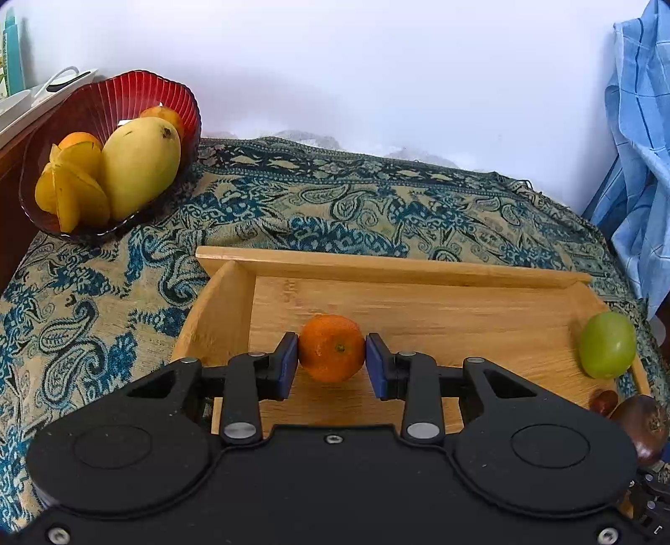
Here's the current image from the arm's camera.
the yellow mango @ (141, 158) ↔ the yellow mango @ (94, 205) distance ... 0.059 m.
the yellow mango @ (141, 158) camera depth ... 0.207 m.
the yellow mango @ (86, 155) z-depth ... 0.177 m.
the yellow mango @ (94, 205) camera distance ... 0.202 m.
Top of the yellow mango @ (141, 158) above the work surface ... 0.085 m.
